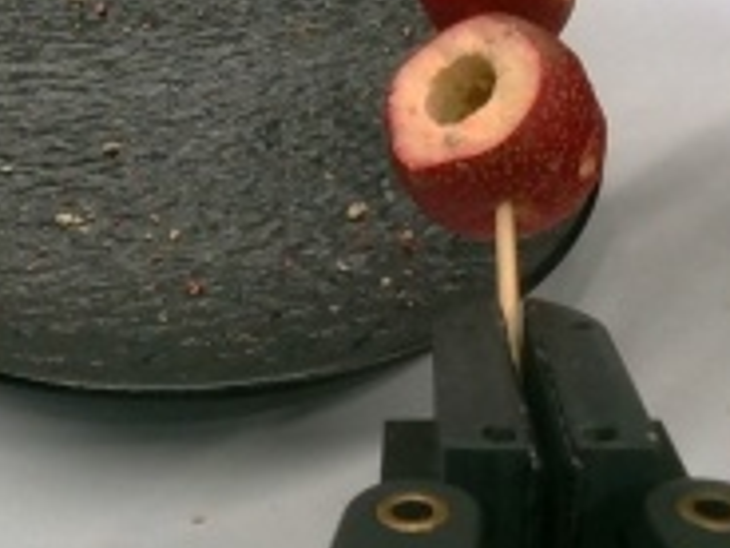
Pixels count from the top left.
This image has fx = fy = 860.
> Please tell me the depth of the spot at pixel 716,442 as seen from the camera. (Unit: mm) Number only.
187
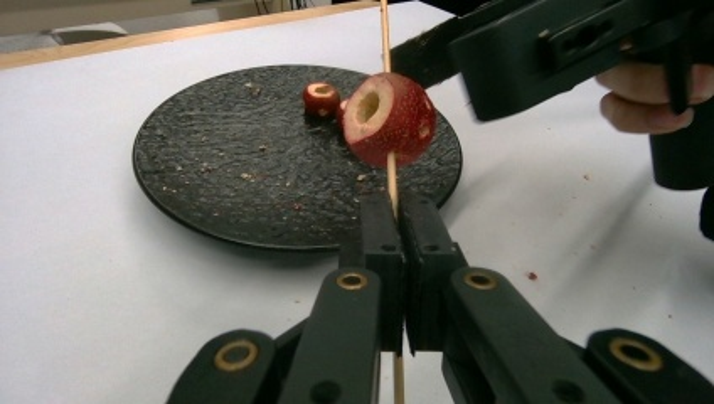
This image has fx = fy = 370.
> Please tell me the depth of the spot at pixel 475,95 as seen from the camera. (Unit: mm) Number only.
102
